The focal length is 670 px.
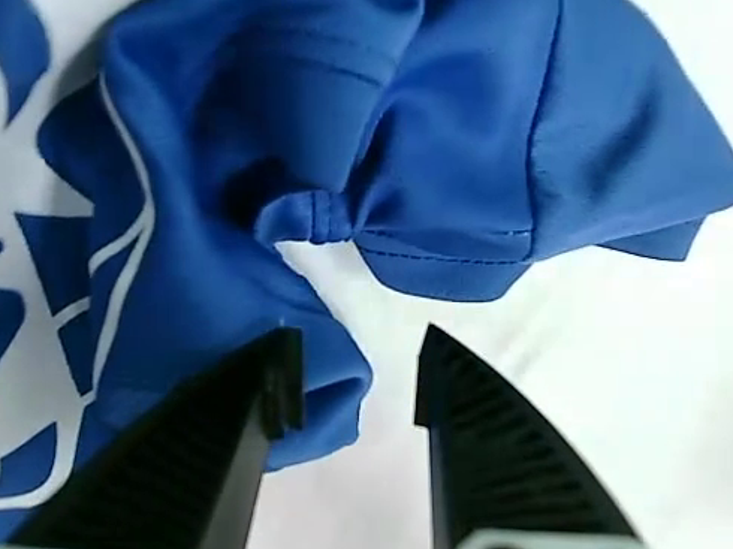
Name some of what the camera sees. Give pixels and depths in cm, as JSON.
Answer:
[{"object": "blue shirt", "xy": [302, 90], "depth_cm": 10.9}]

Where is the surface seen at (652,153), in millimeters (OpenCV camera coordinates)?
(62, -26, 150)

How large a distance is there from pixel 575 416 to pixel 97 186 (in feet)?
0.533

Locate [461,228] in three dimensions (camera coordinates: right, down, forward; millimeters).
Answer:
(21, -10, 150)

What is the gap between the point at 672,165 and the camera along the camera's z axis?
0.503ft

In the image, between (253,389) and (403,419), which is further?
(403,419)

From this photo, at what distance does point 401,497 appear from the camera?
231mm

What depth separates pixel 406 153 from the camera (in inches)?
5.61

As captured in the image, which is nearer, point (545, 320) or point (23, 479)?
point (23, 479)

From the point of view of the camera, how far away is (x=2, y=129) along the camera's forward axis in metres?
0.107

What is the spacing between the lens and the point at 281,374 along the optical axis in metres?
0.123

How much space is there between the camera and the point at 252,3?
0.104 meters

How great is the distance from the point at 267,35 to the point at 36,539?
7.8cm

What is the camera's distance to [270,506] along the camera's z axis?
0.231 metres

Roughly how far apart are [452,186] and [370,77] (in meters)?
0.042

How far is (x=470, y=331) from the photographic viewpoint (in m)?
0.204

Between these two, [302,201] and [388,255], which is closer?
[302,201]

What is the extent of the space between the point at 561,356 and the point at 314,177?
0.415 ft
